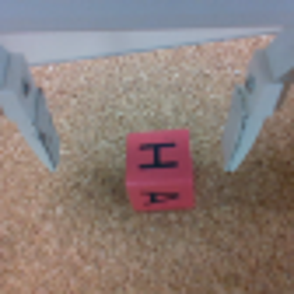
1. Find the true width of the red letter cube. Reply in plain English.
The red letter cube: about 0.033 m.
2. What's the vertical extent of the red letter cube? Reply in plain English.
It stands 0.035 m high.
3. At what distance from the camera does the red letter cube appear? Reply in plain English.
0.191 m from the camera.
